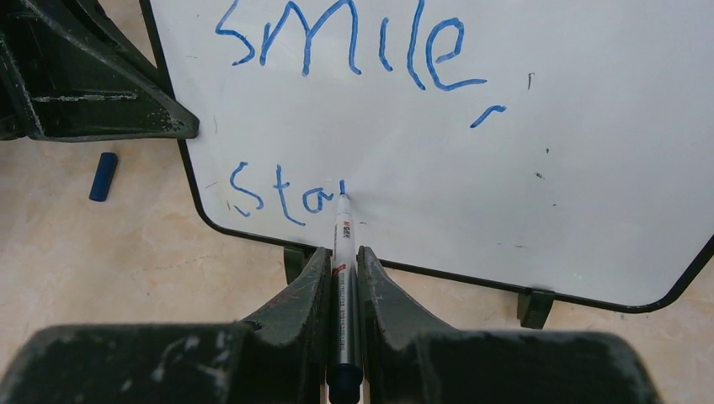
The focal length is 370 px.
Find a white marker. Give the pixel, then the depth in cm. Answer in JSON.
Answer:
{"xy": [343, 244], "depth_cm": 15.1}

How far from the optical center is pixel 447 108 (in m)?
0.183

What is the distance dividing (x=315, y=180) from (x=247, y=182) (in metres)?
0.047

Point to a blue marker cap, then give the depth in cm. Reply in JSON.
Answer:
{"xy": [103, 176], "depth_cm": 30.0}

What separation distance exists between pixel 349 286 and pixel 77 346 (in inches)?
3.45

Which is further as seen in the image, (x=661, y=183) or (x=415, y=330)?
(x=661, y=183)

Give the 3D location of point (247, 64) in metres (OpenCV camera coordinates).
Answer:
(-0.058, -0.074, 0.192)

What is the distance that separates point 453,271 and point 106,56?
236 millimetres

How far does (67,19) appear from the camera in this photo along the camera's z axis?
18.1cm

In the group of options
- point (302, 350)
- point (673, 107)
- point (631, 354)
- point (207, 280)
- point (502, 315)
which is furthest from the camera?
point (207, 280)

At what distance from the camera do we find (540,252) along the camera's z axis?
21.5cm

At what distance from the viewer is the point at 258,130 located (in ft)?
0.703

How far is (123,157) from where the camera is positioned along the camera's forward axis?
1.035 feet

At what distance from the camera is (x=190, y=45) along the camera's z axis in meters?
0.190

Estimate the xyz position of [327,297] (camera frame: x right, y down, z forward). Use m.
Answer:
(-0.009, 0.028, 0.109)

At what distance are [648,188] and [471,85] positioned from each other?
10.3 centimetres

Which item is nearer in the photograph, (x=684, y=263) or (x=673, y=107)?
(x=673, y=107)

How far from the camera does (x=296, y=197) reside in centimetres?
23.7

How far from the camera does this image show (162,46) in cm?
19.3
